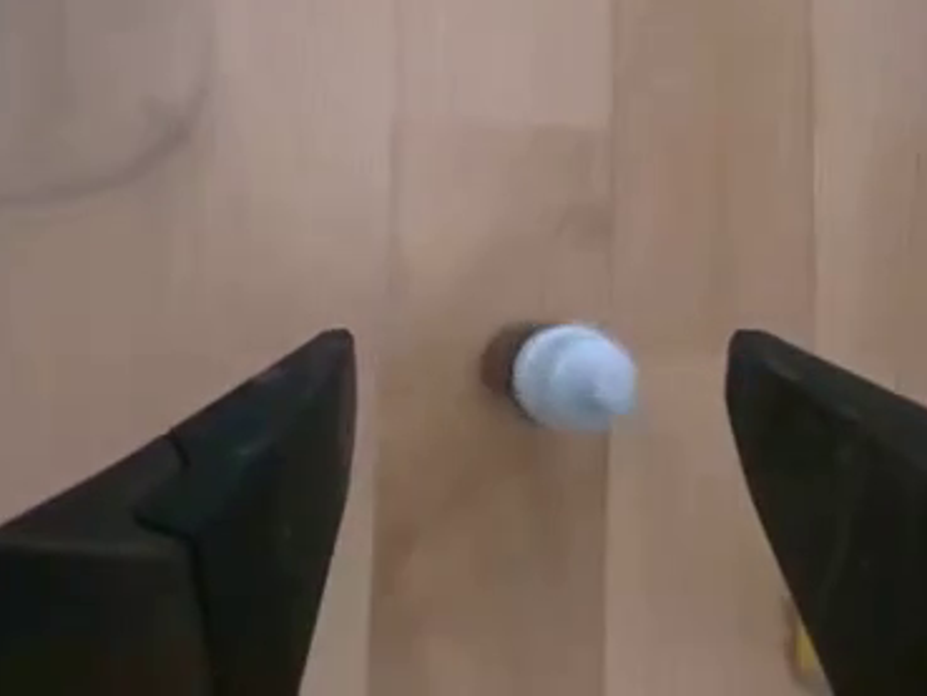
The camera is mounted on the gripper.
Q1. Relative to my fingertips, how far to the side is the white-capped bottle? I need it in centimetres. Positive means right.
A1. 1.1

